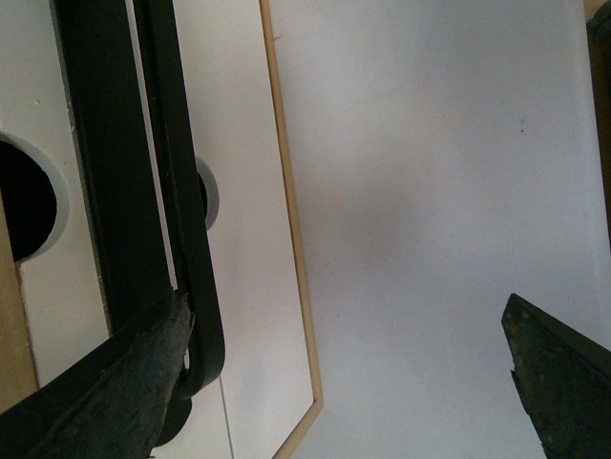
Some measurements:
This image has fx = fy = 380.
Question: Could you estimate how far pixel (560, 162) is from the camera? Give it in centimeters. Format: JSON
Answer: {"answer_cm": 22.3}

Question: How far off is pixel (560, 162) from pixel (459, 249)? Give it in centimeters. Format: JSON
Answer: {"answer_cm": 7.7}

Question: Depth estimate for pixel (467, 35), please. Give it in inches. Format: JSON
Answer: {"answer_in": 9.3}

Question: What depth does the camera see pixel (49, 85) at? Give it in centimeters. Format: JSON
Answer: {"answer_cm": 12.8}

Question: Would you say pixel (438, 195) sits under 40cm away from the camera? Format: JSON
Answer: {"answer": true}

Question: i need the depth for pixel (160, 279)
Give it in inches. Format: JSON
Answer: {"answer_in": 5.7}

